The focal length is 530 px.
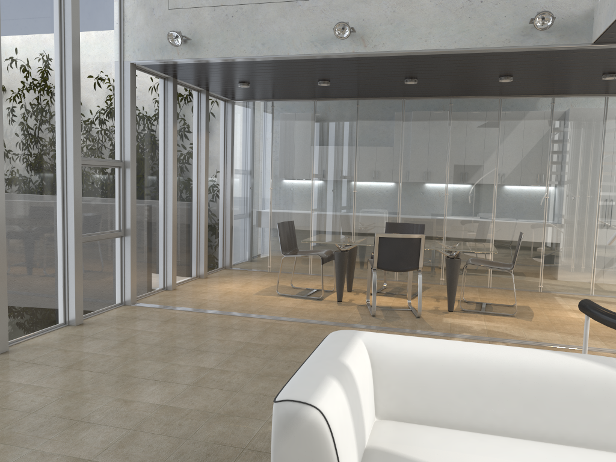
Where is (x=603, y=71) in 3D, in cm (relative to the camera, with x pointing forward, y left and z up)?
(564, -312, 169)

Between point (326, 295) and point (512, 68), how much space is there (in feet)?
11.2

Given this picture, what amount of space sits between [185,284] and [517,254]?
14.0 feet

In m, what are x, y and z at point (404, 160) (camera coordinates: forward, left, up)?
(7.82, -1.42, 1.03)

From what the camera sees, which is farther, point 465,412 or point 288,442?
point 465,412

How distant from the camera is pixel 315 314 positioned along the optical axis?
19.2 feet

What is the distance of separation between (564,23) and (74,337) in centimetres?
514

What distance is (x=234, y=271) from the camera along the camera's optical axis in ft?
27.9

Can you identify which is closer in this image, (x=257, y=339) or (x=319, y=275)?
(x=257, y=339)

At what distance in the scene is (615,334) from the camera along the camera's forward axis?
5364 mm

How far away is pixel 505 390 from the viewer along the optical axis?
2312 mm

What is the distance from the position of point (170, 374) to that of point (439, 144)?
5219 mm

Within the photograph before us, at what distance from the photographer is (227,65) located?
584 cm

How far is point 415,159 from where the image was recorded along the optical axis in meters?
7.77

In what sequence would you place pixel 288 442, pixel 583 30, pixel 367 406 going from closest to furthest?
1. pixel 288 442
2. pixel 367 406
3. pixel 583 30

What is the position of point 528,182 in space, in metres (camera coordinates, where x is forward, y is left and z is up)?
(7.37, -3.04, 0.67)

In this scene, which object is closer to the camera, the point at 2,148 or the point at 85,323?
the point at 2,148

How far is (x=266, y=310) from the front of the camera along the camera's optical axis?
597 cm

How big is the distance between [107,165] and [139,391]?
2.87 meters

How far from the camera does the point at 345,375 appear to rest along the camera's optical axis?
7.01 ft

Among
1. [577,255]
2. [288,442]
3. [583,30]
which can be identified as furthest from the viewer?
[577,255]

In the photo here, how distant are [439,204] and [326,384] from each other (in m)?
6.08

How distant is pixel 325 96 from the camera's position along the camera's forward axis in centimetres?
779
